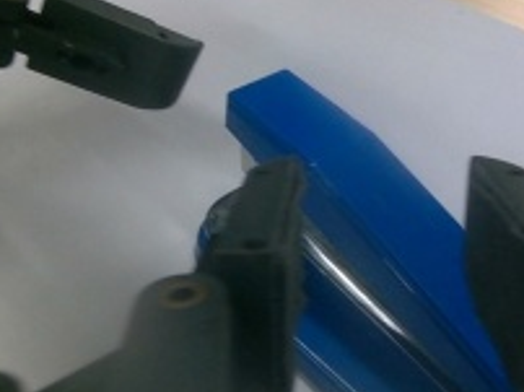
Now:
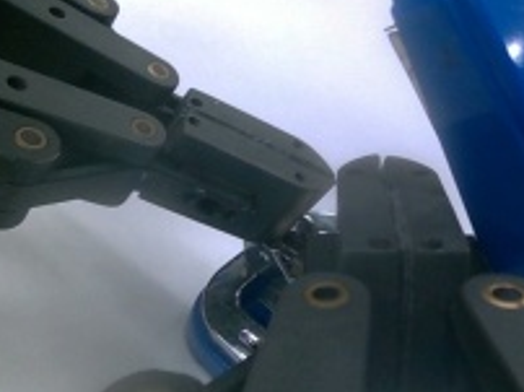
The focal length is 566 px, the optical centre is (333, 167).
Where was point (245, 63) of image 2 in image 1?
[274, 57]
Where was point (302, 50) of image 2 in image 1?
[325, 48]
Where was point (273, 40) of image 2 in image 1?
[301, 39]
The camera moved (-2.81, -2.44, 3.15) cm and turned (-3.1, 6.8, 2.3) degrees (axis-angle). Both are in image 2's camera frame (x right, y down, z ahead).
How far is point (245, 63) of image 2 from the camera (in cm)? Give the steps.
Same point in image 1: (274, 57)
Lens distortion: small
With the camera's turn undone = (274, 57) rotated by (3.1, -6.8, -2.3) degrees = (199, 26)
Parallax in x = 199 − 245 = -46 px
Pixels from centre = 199 − 333 = -134 px
Depth = (focal length × move right − pixels from centre × move ahead) ÷ parallax = (566 × (-2.81) − (-134) × 3.15) ÷ (-46) = (-1590.46 − (-422.1)) ÷ (-46) = -1168.36 ÷ (-46) = 25.4 cm
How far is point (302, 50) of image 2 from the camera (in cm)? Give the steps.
Same point in image 1: (325, 48)
Lens distortion: small
With the camera's turn undone = (325, 48) rotated by (3.1, -6.8, -2.3) degrees = (251, 16)
Parallax in x = 251 − 302 = -51 px
Pixels from centre = 251 − 333 = -82 px
Depth = (focal length × move right − pixels from centre × move ahead) ÷ parallax = (566 × (-2.81) − (-82) × 3.15) ÷ (-51) = (-1590.46 − (-258.3)) ÷ (-51) = -1332.16 ÷ (-51) = 26.1 cm
